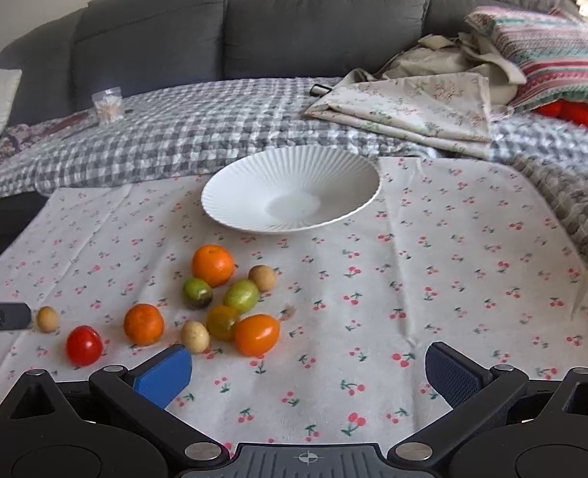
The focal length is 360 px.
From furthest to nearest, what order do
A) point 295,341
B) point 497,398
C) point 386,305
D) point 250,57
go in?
1. point 250,57
2. point 386,305
3. point 295,341
4. point 497,398

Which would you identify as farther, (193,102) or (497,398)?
(193,102)

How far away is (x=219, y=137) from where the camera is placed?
1.882ft

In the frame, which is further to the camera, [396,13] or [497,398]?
[396,13]

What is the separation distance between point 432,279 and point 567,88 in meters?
0.51

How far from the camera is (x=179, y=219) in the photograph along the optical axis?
0.47 meters

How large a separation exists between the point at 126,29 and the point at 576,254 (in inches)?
52.41

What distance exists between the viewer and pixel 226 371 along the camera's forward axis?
271mm

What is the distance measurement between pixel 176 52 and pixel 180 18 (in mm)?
124

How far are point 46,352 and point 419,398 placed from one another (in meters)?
0.36

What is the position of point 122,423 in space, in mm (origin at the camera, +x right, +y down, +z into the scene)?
(-40, 41, 68)

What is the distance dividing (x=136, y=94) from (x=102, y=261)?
82.5 cm

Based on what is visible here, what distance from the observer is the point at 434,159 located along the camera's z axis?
1.610 feet

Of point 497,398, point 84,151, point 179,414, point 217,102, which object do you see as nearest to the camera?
point 497,398

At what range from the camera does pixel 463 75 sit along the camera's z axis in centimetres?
58.4

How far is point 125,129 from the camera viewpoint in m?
0.64

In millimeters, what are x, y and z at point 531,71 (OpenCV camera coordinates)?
(450, -333, 527)

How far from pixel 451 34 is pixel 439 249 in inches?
31.99

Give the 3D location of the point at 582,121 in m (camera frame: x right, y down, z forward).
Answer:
(0.607, -0.263, 0.553)

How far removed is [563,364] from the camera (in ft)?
0.71

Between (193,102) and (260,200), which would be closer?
(260,200)

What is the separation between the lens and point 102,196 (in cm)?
56.7

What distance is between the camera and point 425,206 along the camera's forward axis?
0.43m
